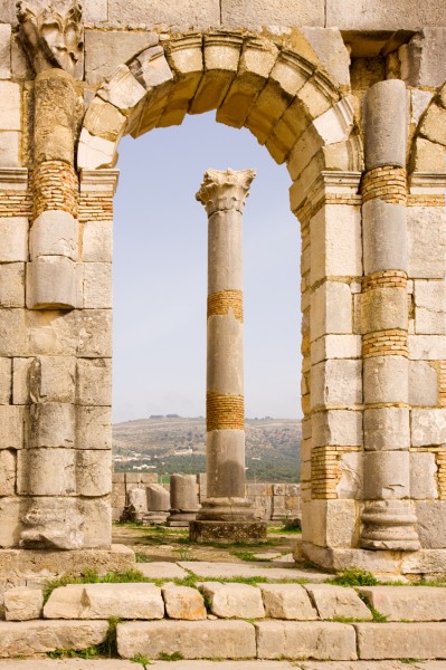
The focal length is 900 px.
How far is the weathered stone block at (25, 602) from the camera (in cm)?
716.4
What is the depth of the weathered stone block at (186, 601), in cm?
728.1
